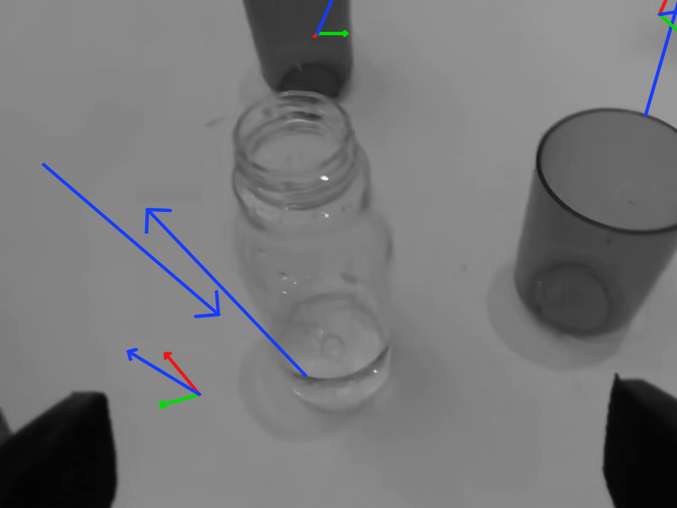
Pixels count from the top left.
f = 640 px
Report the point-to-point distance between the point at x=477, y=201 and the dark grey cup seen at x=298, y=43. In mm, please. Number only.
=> 149
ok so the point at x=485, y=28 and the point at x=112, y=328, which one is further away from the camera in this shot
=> point at x=485, y=28
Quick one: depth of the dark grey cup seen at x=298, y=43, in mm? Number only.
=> 406
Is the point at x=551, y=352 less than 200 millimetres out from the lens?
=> no
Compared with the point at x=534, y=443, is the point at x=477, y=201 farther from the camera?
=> yes
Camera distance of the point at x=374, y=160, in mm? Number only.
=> 408
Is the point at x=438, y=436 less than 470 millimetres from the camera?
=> yes
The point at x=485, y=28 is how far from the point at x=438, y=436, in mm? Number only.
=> 302
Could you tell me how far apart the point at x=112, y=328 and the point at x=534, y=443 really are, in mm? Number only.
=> 224
